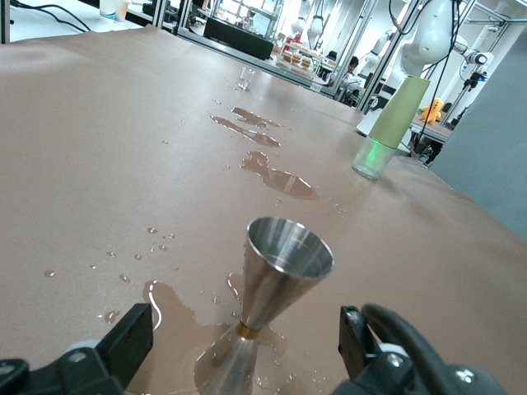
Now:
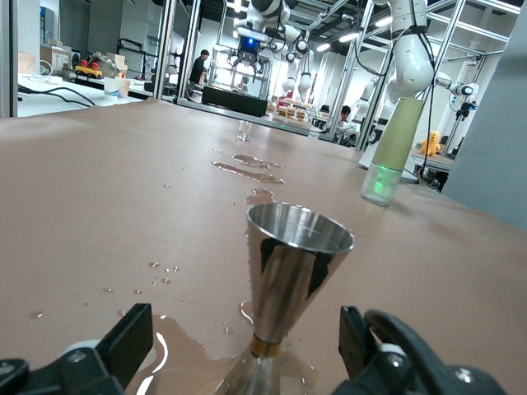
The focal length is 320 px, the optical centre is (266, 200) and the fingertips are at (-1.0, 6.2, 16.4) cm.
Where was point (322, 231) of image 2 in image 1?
[311, 247]
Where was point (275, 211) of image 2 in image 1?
[271, 223]
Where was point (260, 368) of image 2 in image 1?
[242, 346]
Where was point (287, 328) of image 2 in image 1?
[269, 321]
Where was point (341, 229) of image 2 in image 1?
[326, 250]
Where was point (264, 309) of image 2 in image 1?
[252, 307]
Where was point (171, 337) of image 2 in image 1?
[166, 303]
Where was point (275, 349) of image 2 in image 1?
[256, 333]
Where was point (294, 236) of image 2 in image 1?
[285, 247]
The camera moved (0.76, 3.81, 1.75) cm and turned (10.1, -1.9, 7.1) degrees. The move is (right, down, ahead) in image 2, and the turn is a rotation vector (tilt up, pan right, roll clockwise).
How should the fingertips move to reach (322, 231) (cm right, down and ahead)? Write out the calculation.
In image 1: (311, 247)
Lens distortion: small
Without the rotation = (311, 247) rotated by (-10.1, 1.9, -7.1) degrees = (333, 300)
Disparity in y = 300 - 231 = 69 px
Pixels from centre = 300 - 200 = 100 px
Depth = (focal length * move down - pixels from centre * move ahead) / disparity = (320 * 3.81 - 100 * 1.75) / 69 = (1219.2 - 175) / 69 = 1044.2 / 69 = 15.1 cm
Right of the camera = (x - centre x) * depth / focal length = (322 - 266) * 15.1 / 320 = 2.6 cm
Down from the camera = (y - centre y) * depth / focal length = (231 - 200) * 15.1 / 320 = 1.5 cm
From the fingertips = (right, down, depth) - fingertips = (2.6, 1.5, 15.1) - (-1.0, 6.2, 16.4) = (3.6, -4.7, -1.3) cm
Would closing now pinch that exact spot? no
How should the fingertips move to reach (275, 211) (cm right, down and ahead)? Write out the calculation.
In image 1: (271, 223)
Lens distortion: small
Without the rotation = (271, 223) rotated by (-10.1, 1.9, -7.1) degrees = (288, 279)
Disparity in y = 279 - 211 = 68 px
Pixels from centre = 279 - 200 = 79 px
Depth = (focal length * move down - pixels from centre * move ahead) / disparity = (320 * 3.81 - 79 * 1.75) / 68 = (1219.2 - 138.25) / 68 = 1080.95 / 68 = 15.9 cm
Right of the camera = (x - centre x) * depth / focal length = (275 - 266) * 15.9 / 320 = 0.4 cm
Down from the camera = (y - centre y) * depth / focal length = (211 - 200) * 15.9 / 320 = 0.5 cm
From the fingertips = (right, down, depth) - fingertips = (0.4, 0.5, 15.9) - (-1.0, 6.2, 16.4) = (1.4, -5.7, -0.5) cm
Would closing now pinch that exact spot? no
